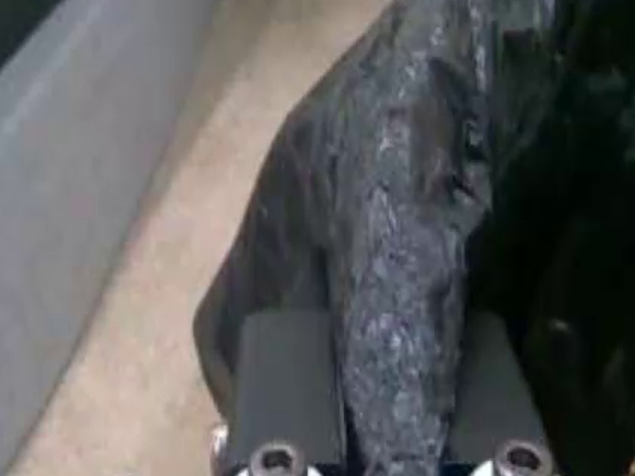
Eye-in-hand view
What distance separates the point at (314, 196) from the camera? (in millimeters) 142 millimeters
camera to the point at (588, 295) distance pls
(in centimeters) 19.6 centimeters
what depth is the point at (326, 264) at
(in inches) 5.2 inches
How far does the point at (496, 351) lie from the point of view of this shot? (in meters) 0.124 meters
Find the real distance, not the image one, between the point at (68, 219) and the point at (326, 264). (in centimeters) 56.2 centimeters
